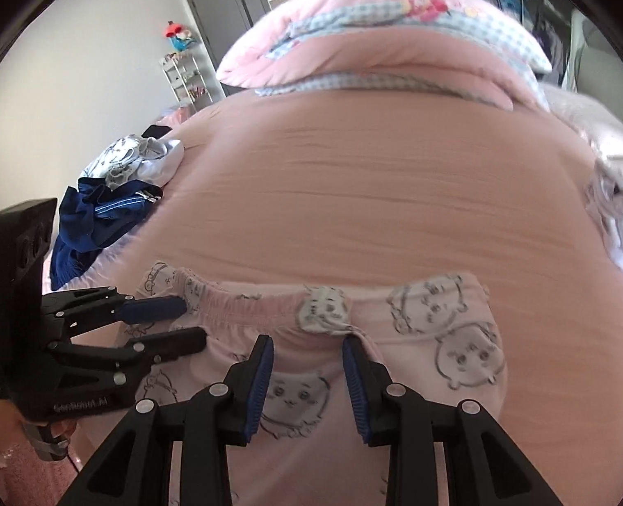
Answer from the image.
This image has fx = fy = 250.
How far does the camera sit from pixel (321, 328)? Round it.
0.13 m

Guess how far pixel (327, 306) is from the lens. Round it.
0.14 m

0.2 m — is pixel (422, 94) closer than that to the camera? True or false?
false

